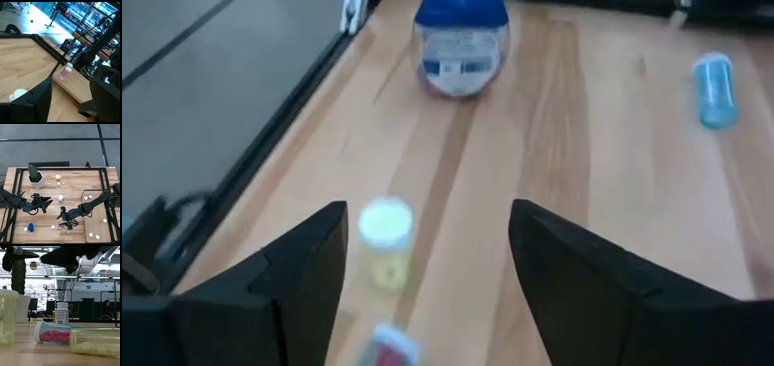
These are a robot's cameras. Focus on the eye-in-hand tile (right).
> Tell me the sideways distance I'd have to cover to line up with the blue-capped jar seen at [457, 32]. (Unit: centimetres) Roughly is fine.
4 cm to the right.
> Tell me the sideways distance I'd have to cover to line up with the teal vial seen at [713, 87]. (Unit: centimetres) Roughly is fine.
24 cm to the right.
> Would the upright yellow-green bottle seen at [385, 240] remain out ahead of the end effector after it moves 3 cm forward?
Yes.
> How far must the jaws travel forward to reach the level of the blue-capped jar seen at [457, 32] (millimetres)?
Approx. 208 mm.
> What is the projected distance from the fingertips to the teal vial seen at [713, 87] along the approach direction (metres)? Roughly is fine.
Approx. 0.21 m.
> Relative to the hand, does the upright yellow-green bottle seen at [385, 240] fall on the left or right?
Left.
